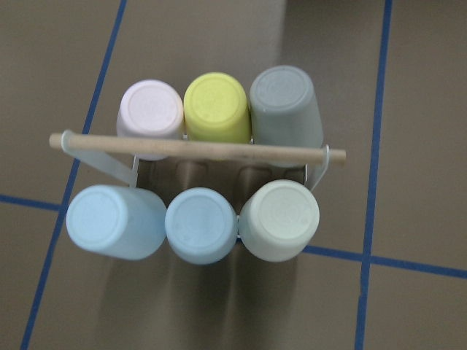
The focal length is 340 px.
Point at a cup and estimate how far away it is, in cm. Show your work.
Pixel: (115, 222)
Edges: (112, 256), (120, 186)
Apparent span = sqrt((120 - 112)^2 + (256 - 186)^2) = 70 px
Actual span ≈ 6.4 cm
Distance = focal length * actual span / apparent span = 340 * 6.4 / 70 = 31.1 cm
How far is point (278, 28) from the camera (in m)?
0.50
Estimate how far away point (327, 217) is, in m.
0.43
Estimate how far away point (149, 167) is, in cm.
45.8
